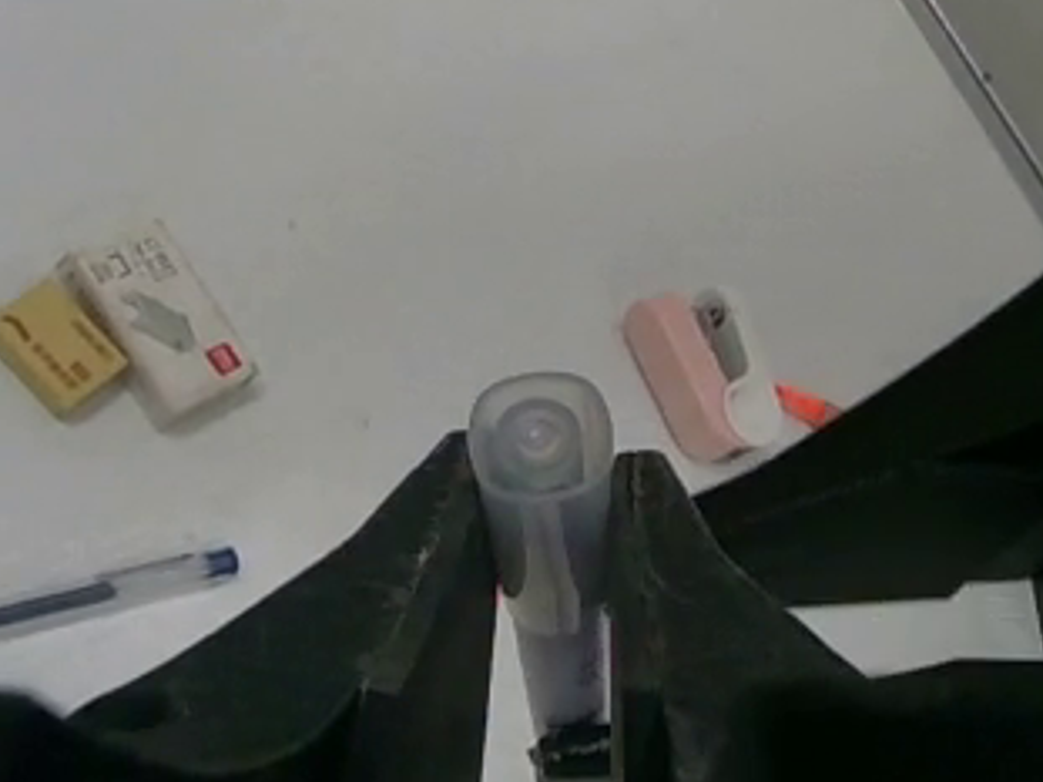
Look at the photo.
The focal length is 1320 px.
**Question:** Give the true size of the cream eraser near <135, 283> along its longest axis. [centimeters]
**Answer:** 5

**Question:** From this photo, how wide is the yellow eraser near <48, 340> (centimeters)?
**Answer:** 3

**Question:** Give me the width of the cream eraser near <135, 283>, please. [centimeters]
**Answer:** 3

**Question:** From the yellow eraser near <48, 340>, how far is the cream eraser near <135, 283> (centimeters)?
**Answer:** 3

